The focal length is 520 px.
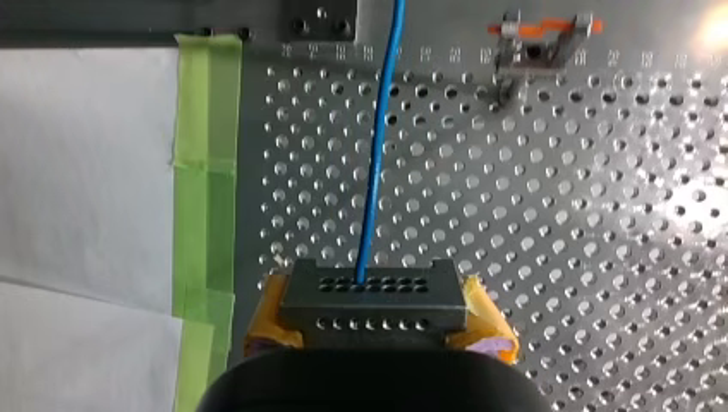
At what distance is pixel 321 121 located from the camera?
1.222 ft

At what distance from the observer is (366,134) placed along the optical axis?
367mm

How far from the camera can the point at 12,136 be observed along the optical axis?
428mm

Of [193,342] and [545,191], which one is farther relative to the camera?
[193,342]

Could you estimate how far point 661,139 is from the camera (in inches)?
13.03

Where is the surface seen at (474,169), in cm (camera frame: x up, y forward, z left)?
(3.5, 35.5, -7.4)

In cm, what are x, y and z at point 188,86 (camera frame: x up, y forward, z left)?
(10.1, 39.0, 13.4)

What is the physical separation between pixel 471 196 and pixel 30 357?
0.399 meters

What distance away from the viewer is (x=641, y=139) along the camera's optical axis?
13.12 inches

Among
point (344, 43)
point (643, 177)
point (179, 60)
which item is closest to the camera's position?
point (643, 177)

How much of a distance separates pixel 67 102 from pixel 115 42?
62 mm

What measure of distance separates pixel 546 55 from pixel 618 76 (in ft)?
0.466

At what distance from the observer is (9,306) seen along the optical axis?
1.460 ft

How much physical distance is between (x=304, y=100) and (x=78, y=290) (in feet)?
0.814

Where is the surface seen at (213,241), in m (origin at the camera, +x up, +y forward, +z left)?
(-0.016, 0.397, 0.117)

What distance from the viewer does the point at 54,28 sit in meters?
0.418

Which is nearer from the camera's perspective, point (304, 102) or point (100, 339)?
point (304, 102)

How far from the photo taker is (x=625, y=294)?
1.127 feet

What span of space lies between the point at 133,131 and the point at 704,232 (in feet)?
1.349

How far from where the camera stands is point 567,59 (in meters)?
0.212

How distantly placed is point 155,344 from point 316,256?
0.511 ft

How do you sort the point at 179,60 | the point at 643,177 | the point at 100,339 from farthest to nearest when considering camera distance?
the point at 100,339 > the point at 179,60 > the point at 643,177

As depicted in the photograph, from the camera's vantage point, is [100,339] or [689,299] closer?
[689,299]
